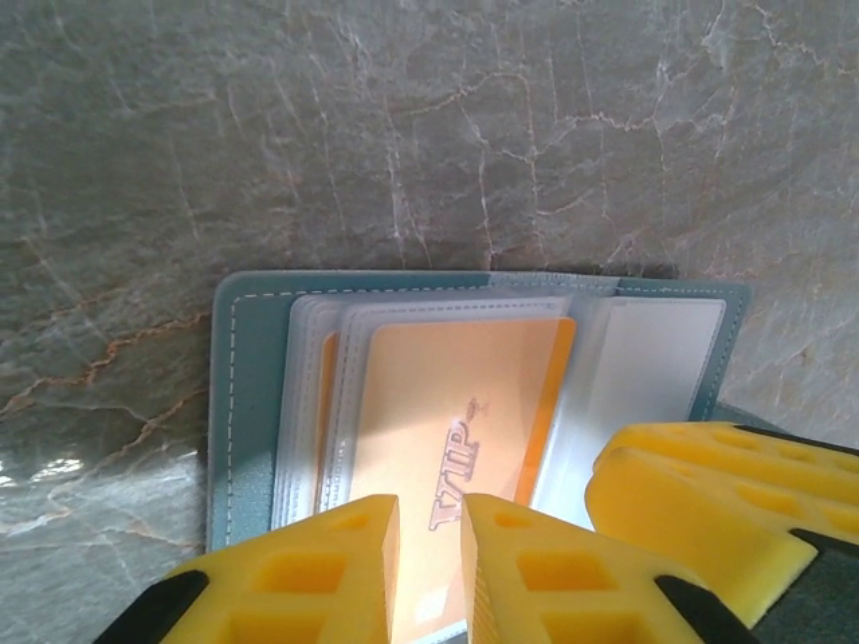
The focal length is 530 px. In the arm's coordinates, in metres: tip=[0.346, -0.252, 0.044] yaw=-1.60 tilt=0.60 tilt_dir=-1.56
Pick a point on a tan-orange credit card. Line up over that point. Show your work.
Tan-orange credit card: pixel (461, 395)
Spot straight below the gripper: (379, 462)
Gap right in the picture ≈ 0.021 m
Gap up in the picture ≈ 0.010 m
Picture right, in the arm's axes = (cos(yaw), sin(yaw)) = (cos(-1.60), sin(-1.60)) = (-0.029, -1.000)
Picture up, in the arm's axes = (-sin(yaw), cos(yaw)) = (1.000, -0.029)
Move = gap right * picture right + gap up * picture up = 0.021 * (-0.029, -1.000) + 0.010 * (1.000, -0.029) = (0.009, -0.021) m
Goal = tip + move = (0.346, -0.252) + (0.009, -0.021) = (0.355, -0.273) m
Length of the move = sqrt(0.009^2 + (-0.021)^2) = 0.023 m
Already lined up (within 0.02 m)? 0.023 >= 0.02, so no
